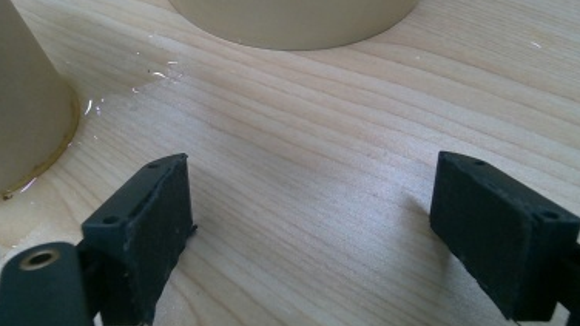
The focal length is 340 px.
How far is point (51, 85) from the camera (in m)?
0.109
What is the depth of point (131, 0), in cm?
15.5
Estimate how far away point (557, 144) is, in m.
0.118
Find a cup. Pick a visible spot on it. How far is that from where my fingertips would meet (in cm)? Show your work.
Where the fingertips would meet: at (309, 167), depth ≈ 11.2 cm
Cup: at (275, 5), depth ≈ 12.1 cm
Ahead = object depth - fingertip depth = 12.1 - 11.2 = 0.9 cm
Right of the fingertips ≈ -1.2 cm
Down from the fingertips ≈ -5.8 cm
Straight-line distance = √(ahead² + right² + down²) = √(0.9² + (-1.2)² + (-5.8)²) = 6.0 cm
